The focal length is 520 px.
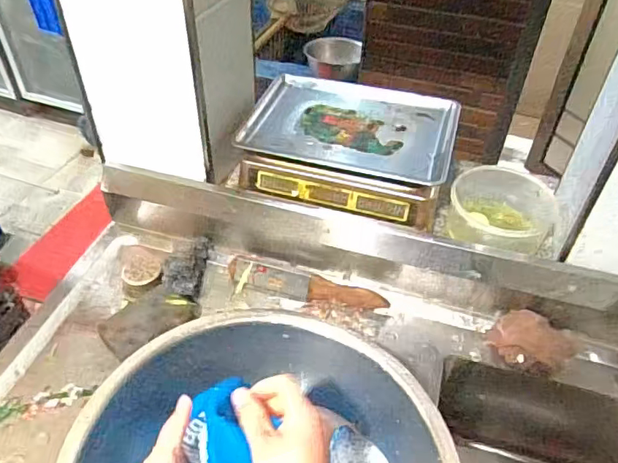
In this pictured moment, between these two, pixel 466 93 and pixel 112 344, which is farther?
pixel 466 93

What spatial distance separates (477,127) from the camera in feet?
5.580

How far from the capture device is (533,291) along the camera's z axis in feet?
2.536

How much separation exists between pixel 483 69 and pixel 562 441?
1.136m

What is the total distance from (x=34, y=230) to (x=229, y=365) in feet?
6.807

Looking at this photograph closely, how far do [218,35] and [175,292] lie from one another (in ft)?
1.290

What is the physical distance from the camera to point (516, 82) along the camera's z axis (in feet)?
5.125

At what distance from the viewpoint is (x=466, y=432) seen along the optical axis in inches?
35.71

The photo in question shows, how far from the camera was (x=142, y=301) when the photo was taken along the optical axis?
0.792 meters

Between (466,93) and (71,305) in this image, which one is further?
(466,93)

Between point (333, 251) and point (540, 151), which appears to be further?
point (540, 151)

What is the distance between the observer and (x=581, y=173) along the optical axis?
0.768 meters

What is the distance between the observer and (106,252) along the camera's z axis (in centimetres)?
91.6

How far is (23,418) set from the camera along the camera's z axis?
69.6 cm

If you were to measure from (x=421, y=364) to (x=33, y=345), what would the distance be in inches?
22.63

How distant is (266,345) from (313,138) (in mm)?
363

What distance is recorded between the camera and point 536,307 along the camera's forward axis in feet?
2.584

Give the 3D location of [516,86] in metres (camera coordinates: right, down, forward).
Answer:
(0.628, -0.438, 1.569)

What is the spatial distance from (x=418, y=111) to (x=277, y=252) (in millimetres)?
347

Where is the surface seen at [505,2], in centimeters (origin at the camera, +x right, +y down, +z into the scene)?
(56.0, -65.4, 148.2)

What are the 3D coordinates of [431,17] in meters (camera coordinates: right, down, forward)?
(0.383, -0.671, 1.625)

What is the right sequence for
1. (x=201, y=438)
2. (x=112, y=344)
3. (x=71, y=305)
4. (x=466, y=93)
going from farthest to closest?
(x=466, y=93), (x=71, y=305), (x=112, y=344), (x=201, y=438)

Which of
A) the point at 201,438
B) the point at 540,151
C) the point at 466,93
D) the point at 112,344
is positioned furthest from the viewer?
the point at 540,151
